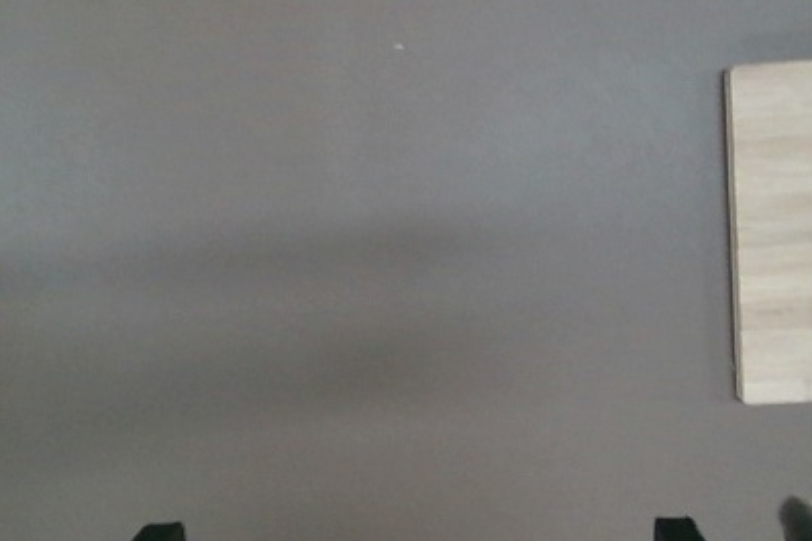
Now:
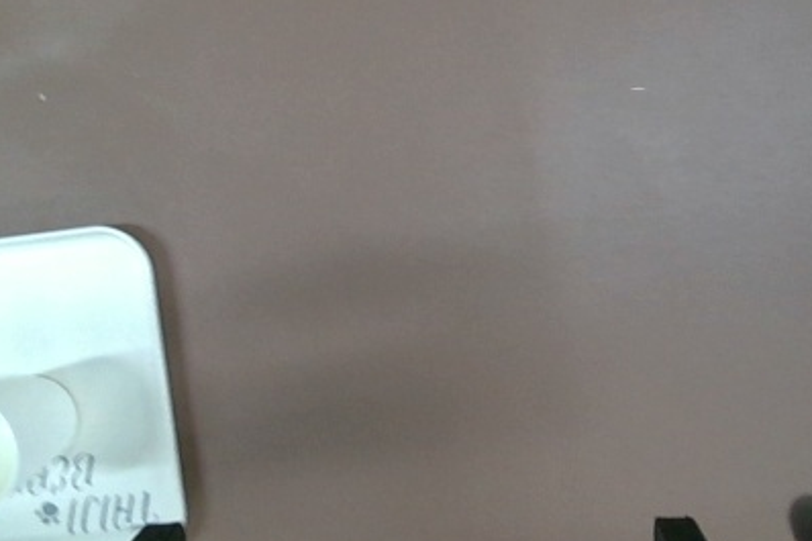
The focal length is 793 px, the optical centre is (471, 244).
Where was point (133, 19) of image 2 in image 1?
out of view
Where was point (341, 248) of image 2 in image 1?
[130, 157]
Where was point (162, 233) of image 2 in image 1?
out of view
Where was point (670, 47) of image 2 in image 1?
[429, 13]
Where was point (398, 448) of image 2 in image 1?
[165, 336]
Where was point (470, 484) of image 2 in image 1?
[224, 374]
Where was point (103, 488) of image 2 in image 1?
out of view
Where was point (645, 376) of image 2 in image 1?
[381, 296]
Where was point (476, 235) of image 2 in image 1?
[247, 159]
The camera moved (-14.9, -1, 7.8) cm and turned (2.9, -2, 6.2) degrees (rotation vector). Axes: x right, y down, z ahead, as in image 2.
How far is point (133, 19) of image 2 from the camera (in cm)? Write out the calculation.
Same point in image 1: out of view, so can't triangulate
Depth ≈ 50.8 cm
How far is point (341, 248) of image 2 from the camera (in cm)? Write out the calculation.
Same point in image 1: (130, 157)
Lens distortion: small
Without the rotation = (130, 157) rotated by (-2.9, 2, -6.2) degrees = (158, 233)
Parallax in x = 158 - 341 = -183 px
Pixels from centre = 158 - 471 = -313 px
Depth = (focal length · move right - pixels from centre · move ahead) / parallax = (793 · (-14.9) - (-313) · 7.8) / (-183) = (-11815.7 - (-2441.4)) / (-183) = -9374.3 / (-183) = 51.2 cm
